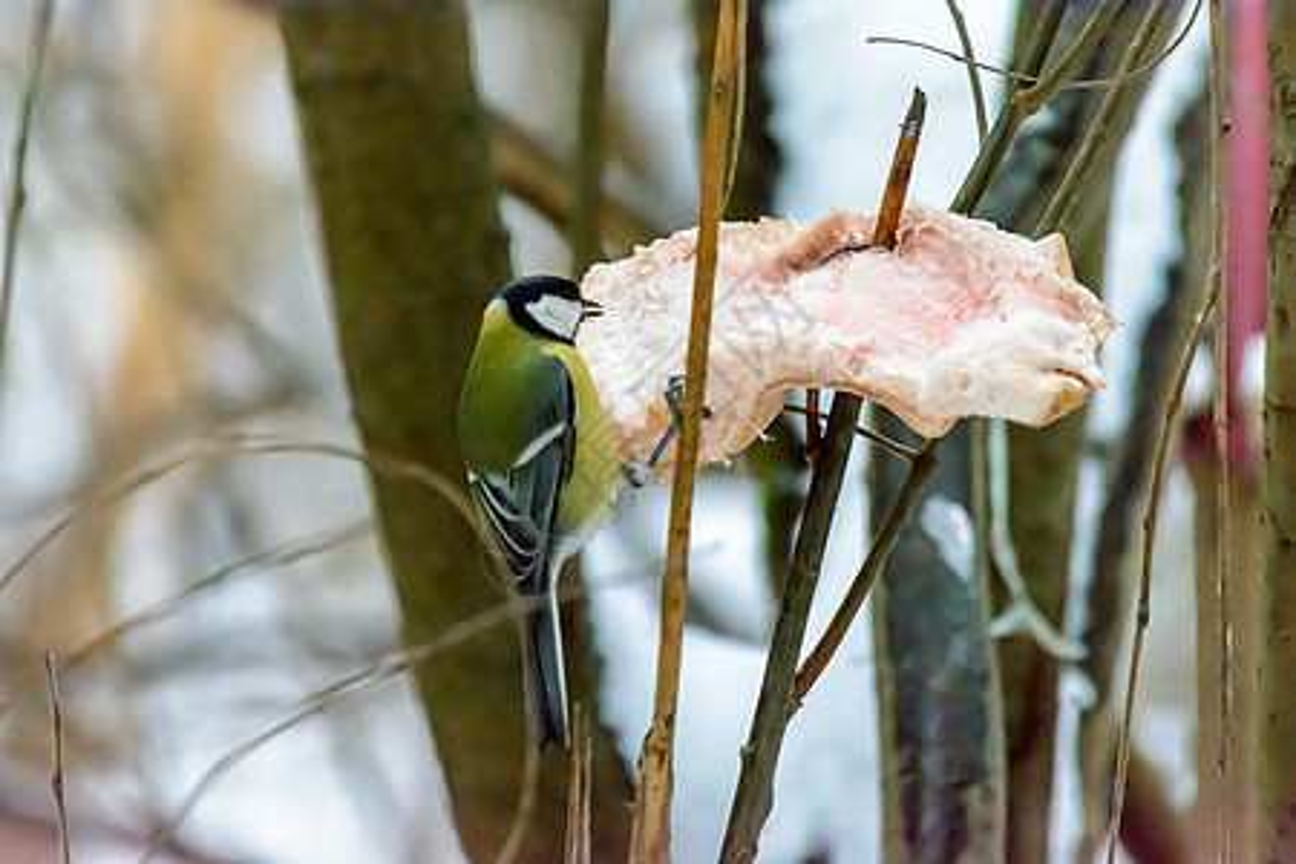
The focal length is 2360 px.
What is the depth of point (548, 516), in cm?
67.3
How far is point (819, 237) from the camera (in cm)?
62.9
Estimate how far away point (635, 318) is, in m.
0.642
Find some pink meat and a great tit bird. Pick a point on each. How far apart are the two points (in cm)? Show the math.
Pink meat: at (851, 329), depth ~ 59.5 cm
Great tit bird: at (540, 462), depth ~ 66.6 cm
Difference across the image ~ 8.8 cm
Depth difference = 66.6 - 59.5 = 7.1 cm
Distance = sqrt(difference across the image**2 + depth difference**2) = sqrt(8.8**2 + 7.1**2) = 11.3 cm
